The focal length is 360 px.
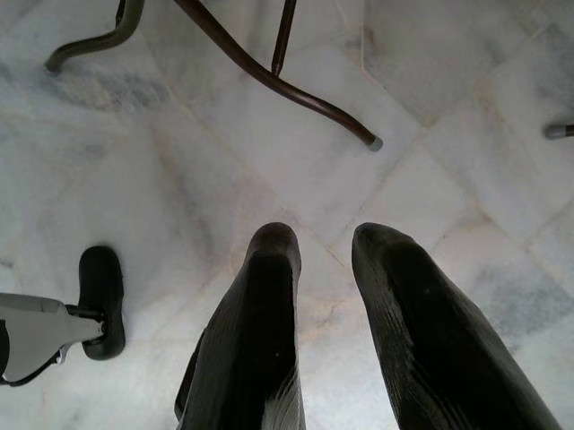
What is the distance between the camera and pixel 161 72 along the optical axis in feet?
2.298

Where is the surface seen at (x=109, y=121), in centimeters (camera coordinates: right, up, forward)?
(-33.6, 17.3, 69.0)

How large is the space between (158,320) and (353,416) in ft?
1.267

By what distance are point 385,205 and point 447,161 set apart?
0.491 ft

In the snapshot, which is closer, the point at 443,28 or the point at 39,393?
the point at 39,393

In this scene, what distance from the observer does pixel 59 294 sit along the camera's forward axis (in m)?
0.657

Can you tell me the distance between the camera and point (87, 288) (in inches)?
24.54

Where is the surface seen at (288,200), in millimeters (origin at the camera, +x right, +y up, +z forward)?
(4, 22, 677)

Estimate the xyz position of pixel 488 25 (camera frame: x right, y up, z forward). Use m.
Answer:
(0.413, 0.382, 0.738)

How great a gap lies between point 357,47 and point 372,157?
22.5 cm

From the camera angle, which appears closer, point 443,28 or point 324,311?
point 324,311

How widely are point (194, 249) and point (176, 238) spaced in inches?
1.53

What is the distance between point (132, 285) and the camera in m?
0.659

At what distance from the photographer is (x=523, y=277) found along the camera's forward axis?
0.670 metres

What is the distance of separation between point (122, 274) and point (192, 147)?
0.267 meters

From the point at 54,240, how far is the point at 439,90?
783 millimetres

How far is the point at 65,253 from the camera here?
0.666 meters

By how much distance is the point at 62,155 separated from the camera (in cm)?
68.4

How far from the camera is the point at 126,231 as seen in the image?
2.195 feet

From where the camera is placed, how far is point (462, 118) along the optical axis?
2.297ft
